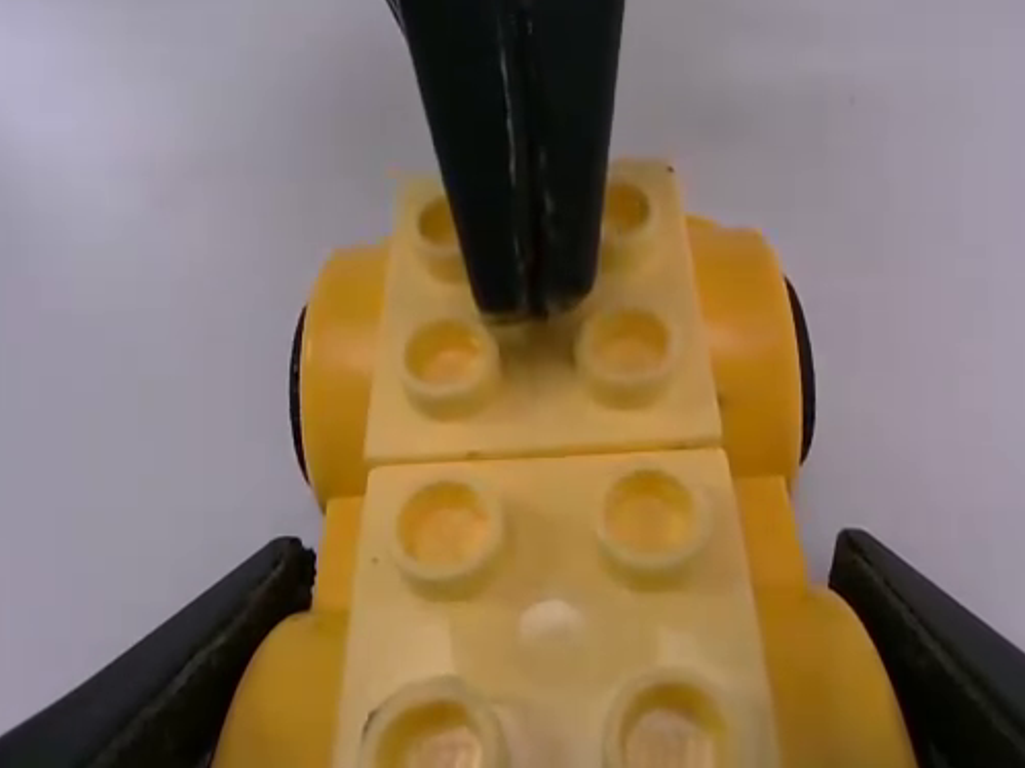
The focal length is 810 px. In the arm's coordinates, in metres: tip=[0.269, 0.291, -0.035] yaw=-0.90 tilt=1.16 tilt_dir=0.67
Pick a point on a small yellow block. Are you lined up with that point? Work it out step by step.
Small yellow block: at (553, 617)
Spot straight below the gripper: (573, 581)
Gap right in the picture ~ -0.001 m
Gap up in the picture ~ -0.014 m
Picture right, in the arm's axes = (cos(yaw), sin(yaw)) = (cos(-0.90), sin(-0.90)) = (0.622, -0.783)
Picture up, in the arm's axes = (-sin(yaw), cos(yaw)) = (0.783, 0.622)
Move = gap right * picture right + gap up * picture up = -0.001 * (0.622, -0.783) + (-0.014) * (0.783, 0.622) = (-0.012, -0.008) m
New position = tip + move = (0.269, 0.291) + (-0.012, -0.008) = (0.257, 0.283) m
Distance to move = sqrt((-0.012)**2 + (-0.008)**2) = 0.014 m
Lined up (within 0.02 m)? 0.014 < 0.02, so yes
